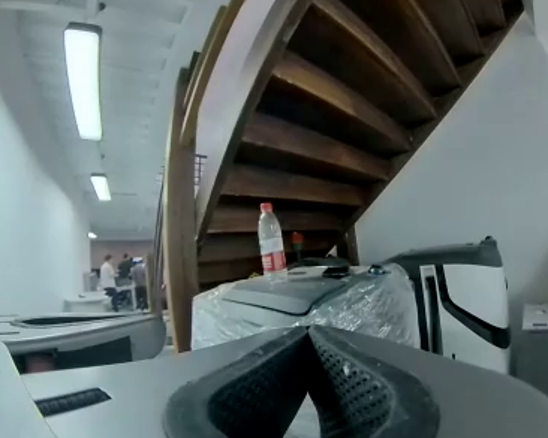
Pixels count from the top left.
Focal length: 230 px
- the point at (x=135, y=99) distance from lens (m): 1.66
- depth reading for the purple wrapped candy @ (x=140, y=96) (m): no purple wrapped candy in this image
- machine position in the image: (x=307, y=298)
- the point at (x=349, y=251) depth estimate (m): 1.78
